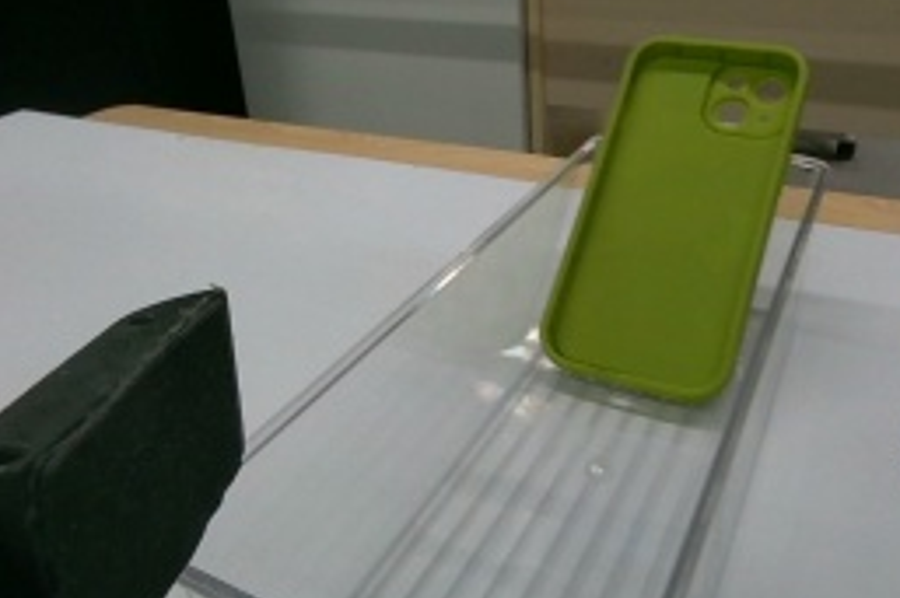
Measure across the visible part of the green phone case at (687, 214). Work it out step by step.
Physical size ≈ 7.6 cm
Endpoints: (589, 186), (768, 237)
Size in pixels = √((768 - 589)² + (237 - 186)²) = 186 px
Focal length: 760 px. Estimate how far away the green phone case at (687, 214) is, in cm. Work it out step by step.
Distance from the camera = focal length × physical size / size in pixels = 760 × 7.6 / 186 = 31.1 cm
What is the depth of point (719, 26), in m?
1.396
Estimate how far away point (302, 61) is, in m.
1.801
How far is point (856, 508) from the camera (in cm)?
23.8
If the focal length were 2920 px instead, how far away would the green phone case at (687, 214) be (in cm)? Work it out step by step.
Distance from the camera = focal length × physical size / size in pixels = 2920 × 7.6 / 186 = 119.3 cm
